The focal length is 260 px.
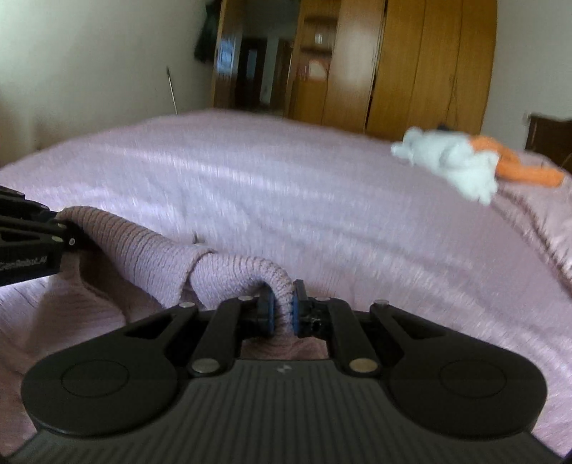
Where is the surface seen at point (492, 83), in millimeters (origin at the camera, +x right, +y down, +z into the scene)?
(2102, -1421, 1767)

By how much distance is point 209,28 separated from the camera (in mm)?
2113

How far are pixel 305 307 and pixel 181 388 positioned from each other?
61 millimetres

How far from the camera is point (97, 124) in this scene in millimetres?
1477

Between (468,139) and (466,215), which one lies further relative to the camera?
(468,139)

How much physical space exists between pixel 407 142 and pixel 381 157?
1.502ft

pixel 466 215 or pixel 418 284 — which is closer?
pixel 418 284

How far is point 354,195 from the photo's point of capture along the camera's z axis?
514 mm

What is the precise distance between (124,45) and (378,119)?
231.4cm

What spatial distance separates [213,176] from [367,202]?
0.982 ft

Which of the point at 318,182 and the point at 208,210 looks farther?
the point at 318,182

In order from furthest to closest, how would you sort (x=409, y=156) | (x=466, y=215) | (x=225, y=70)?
(x=225, y=70)
(x=409, y=156)
(x=466, y=215)

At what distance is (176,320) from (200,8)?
121.77 inches

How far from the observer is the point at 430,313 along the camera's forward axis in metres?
0.249

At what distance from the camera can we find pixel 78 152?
0.520m

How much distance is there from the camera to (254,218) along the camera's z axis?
37.4 centimetres

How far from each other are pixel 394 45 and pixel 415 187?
6.902 ft

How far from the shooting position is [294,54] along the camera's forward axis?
2548mm

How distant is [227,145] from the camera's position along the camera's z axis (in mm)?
703

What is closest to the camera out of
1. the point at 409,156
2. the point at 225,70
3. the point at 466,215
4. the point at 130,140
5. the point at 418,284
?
the point at 418,284

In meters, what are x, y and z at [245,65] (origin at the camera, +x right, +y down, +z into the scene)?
(-0.516, -2.092, 3.033)

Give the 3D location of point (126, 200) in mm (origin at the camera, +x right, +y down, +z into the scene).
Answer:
(-246, -36, 359)

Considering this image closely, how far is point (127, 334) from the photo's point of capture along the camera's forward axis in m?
0.064
